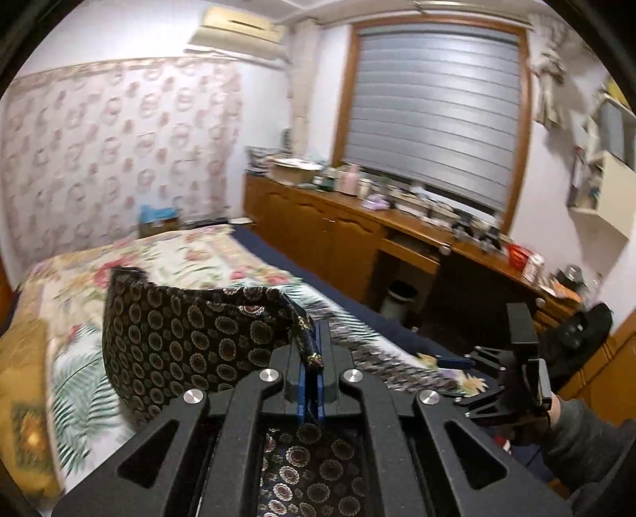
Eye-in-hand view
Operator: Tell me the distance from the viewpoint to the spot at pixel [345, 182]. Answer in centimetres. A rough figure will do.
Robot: 180
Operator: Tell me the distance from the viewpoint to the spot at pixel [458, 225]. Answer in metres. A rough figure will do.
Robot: 1.22
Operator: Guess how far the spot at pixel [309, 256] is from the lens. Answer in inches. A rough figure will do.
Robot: 74
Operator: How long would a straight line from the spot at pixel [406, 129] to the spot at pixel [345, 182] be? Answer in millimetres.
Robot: 641
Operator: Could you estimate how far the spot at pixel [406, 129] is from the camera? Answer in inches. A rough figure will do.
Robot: 59
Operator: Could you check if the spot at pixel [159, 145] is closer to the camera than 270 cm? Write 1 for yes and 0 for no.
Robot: 1
